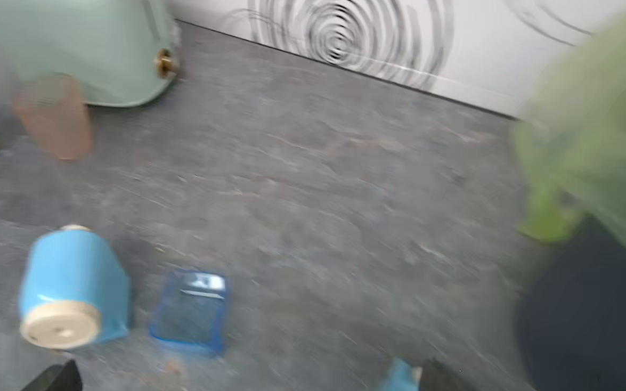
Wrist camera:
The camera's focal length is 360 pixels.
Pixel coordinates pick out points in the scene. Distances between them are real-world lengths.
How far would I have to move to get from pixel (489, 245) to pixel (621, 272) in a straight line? 17.5 cm
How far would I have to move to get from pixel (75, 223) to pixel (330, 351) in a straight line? 28.4 cm
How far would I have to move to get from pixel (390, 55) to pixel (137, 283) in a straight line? 44.6 cm
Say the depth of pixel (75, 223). 34.6 cm
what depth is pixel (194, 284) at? 31.6 cm
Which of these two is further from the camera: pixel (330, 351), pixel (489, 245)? Pixel (489, 245)
